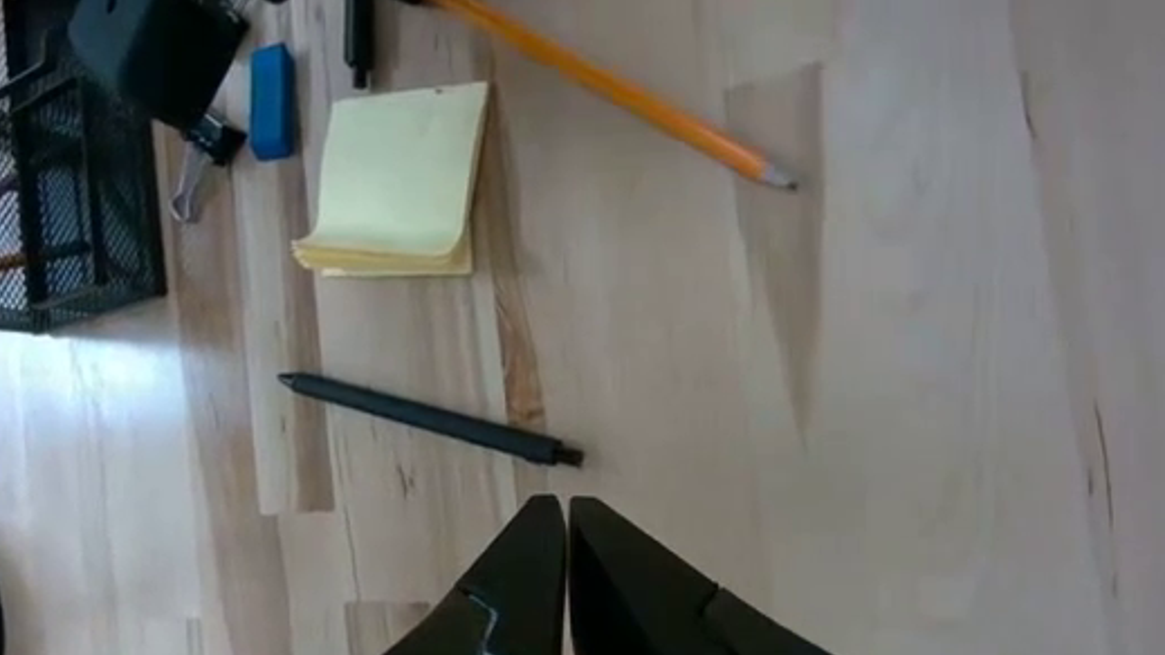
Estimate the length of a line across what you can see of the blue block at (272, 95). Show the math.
Physical size ≈ 5.2 cm
Edges: (272, 45), (272, 160)
Apparent size = 160 − 45 = 115 px
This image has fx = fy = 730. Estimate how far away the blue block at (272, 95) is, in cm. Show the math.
Depth = focal length × physical size ÷ apparent size = 730 × 5.2 ÷ 115 = 33.0 cm
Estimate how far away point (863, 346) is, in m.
0.225
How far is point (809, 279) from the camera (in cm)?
23.3
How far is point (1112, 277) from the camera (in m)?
0.198
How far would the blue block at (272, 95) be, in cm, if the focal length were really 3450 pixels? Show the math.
Depth = focal length × physical size ÷ apparent size = 3450 × 5.2 ÷ 115 = 156.0 cm
